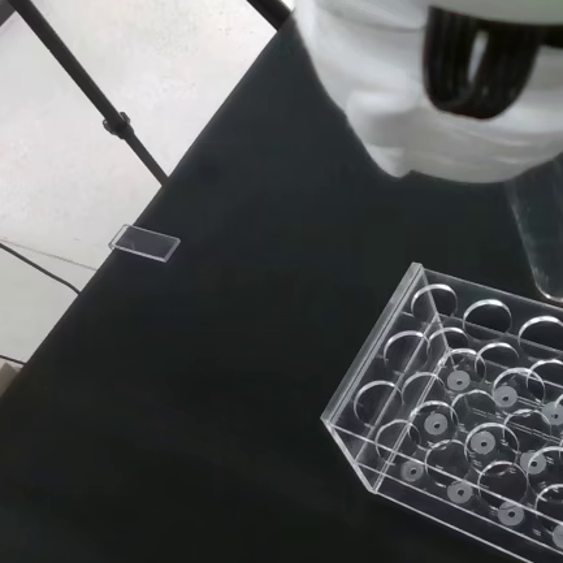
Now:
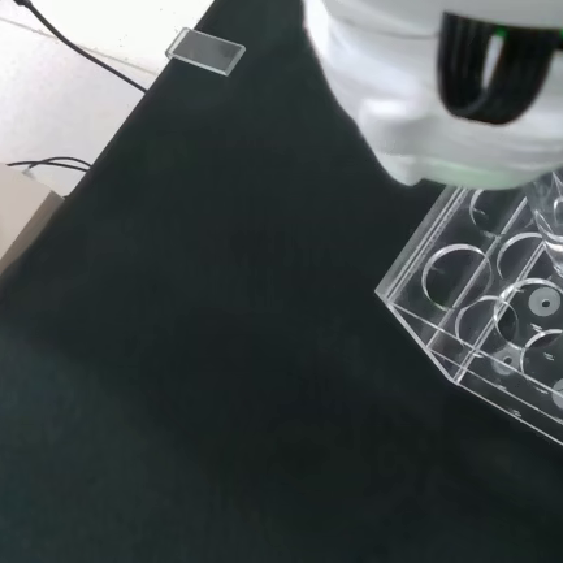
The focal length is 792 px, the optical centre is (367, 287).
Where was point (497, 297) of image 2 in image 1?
[403, 419]
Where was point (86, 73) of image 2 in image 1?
out of view
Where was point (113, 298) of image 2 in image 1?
[73, 451]
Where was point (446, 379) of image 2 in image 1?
[366, 489]
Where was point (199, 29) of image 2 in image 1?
[138, 225]
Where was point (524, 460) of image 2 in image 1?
[432, 546]
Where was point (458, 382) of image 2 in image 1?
[376, 491]
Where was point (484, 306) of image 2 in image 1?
[395, 427]
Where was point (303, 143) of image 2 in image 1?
[235, 313]
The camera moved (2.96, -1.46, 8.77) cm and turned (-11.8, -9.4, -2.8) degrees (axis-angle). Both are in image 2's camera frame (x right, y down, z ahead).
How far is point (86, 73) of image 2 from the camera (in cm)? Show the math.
Same point in image 1: out of view, so can't triangulate
Estimated depth ≈ 174.4 cm
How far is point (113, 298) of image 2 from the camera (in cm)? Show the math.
Same point in image 1: (73, 451)
Lens distortion: small
With the camera's turn undone = (73, 451) rotated by (11.8, 9.4, 2.8) degrees = (215, 271)
Disparity in x = 215 - 113 = 102 px
Pixels from centre = 215 - 367 = -152 px
Depth = (focal length × move right - pixels from centre × move ahead) / disparity = (792 × 2.96 - (-152) × 8.77) / 102 = (2344.32 - (-1333.04)) / 102 = 3677.36 / 102 = 36.1 cm
